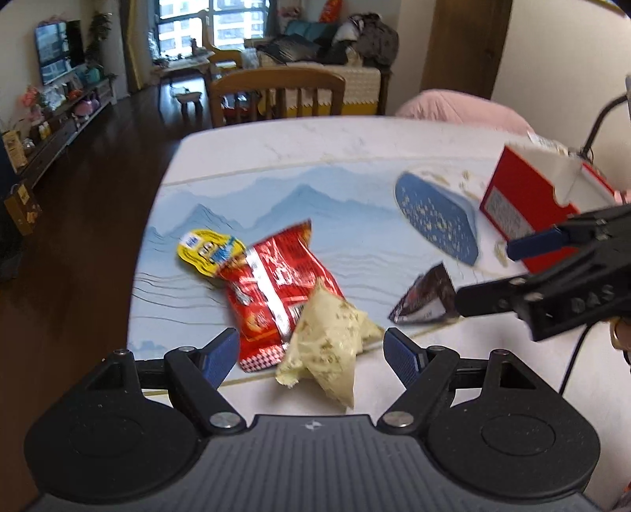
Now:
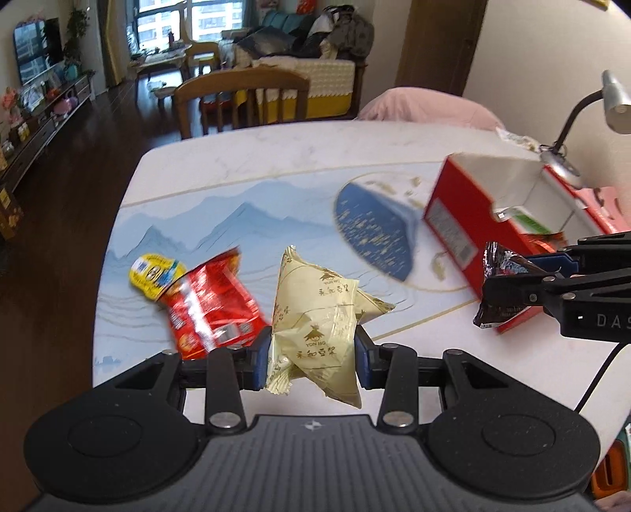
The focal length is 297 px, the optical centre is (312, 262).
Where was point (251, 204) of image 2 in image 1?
[308, 186]
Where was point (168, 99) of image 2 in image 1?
[191, 103]
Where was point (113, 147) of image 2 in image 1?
[135, 150]
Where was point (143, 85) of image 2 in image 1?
[165, 91]
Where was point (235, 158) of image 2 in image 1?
[285, 144]
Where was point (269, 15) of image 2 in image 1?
[291, 24]
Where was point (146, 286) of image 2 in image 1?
[199, 262]
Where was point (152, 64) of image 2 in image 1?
[176, 69]
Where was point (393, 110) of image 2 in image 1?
[428, 112]
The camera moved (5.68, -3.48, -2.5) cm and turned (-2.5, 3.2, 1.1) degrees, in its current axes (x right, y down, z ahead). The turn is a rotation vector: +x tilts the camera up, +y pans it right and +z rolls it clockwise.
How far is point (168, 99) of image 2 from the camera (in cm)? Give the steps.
Match in image 1: (191, 103)
Lens distortion: too large to triangulate
Depth ≈ 250.4 cm
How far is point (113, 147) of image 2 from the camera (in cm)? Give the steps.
Match in image 1: (135, 150)
Lens distortion: too large to triangulate
Depth ≈ 193.1 cm
